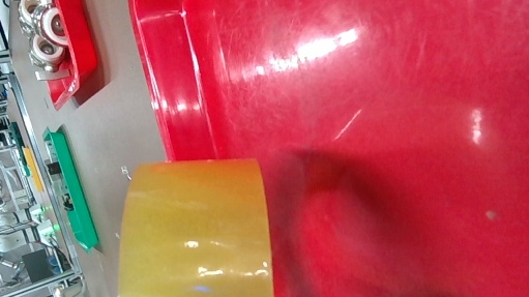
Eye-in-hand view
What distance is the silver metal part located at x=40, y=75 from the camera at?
632 mm.
